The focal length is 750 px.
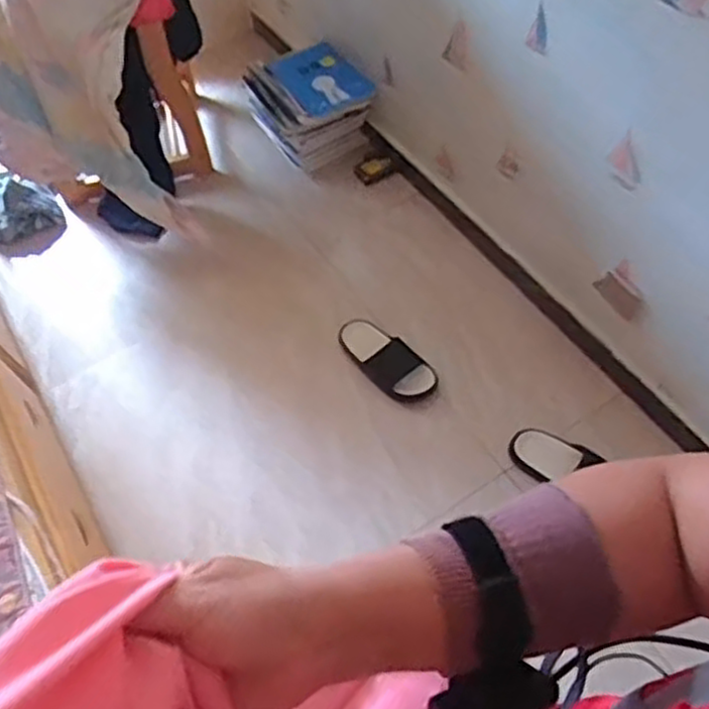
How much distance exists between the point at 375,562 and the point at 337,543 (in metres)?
1.171

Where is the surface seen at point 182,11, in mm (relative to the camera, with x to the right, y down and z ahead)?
(-395, -789, 1750)

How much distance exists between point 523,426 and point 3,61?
4.379 feet

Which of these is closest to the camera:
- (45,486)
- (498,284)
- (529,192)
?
(45,486)

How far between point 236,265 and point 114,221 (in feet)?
1.254

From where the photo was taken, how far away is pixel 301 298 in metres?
1.816

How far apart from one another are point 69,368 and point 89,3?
30.63 inches

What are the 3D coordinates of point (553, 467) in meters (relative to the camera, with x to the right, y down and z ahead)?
(0.397, 0.226, 1.479)

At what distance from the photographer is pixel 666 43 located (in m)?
1.050

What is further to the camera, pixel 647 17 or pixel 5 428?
pixel 5 428

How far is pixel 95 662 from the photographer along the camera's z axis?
321 millimetres

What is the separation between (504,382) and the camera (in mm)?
1599

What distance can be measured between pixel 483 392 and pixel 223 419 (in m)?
0.575

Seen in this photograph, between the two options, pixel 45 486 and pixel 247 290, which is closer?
pixel 45 486

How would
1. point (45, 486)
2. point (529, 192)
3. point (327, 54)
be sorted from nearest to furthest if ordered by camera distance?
point (45, 486) < point (529, 192) < point (327, 54)

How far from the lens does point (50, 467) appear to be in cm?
142.0

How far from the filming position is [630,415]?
5.056 feet

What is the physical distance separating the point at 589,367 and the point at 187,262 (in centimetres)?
97.6

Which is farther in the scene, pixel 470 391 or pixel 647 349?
pixel 470 391

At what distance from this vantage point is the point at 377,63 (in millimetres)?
1837

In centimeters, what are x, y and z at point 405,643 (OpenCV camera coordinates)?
(2.6, 14.7, 37.8)

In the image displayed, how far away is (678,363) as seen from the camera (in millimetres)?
1360

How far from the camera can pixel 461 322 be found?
167.8 centimetres
